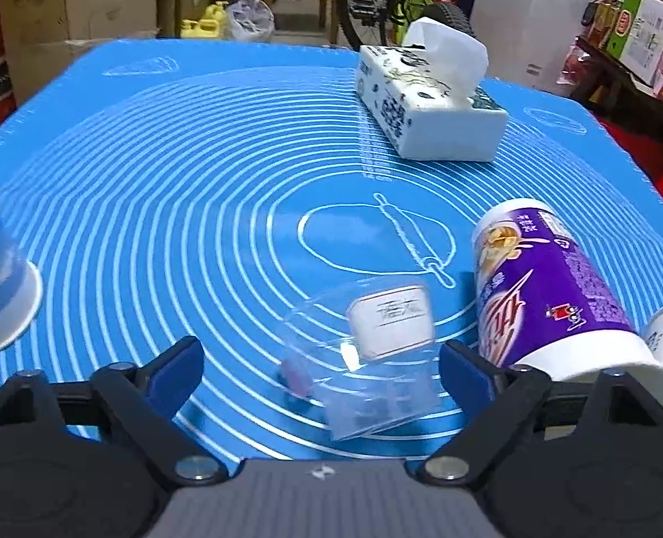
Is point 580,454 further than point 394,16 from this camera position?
No

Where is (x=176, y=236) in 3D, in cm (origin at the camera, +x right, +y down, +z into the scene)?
(-8.8, -1.8, 23.1)

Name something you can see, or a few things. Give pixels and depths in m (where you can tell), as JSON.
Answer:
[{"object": "blue mat", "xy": [187, 189], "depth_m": 0.261}, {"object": "purple-and-white cup", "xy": [546, 292], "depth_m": 0.150}, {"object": "clear plastic bag", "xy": [369, 354]}, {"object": "white tissue box", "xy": [429, 104], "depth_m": 0.284}]

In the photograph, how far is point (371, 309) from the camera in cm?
14.1

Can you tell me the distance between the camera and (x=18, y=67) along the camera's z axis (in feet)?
2.392

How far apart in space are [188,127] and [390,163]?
16.3cm

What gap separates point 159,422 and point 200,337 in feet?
0.400

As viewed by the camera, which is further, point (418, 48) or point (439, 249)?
point (418, 48)

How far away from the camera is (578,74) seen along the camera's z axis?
1.034 metres

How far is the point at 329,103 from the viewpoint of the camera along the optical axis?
0.369m

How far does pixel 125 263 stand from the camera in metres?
0.212

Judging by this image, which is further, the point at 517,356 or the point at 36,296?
the point at 36,296

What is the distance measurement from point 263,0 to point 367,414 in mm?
1949

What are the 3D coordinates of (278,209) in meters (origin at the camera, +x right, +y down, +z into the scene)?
(-0.032, -0.037, 0.259)

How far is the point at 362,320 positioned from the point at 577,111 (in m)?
0.526

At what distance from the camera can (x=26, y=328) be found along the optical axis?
0.563 ft

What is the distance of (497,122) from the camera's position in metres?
0.303

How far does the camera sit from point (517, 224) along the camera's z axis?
0.193 m
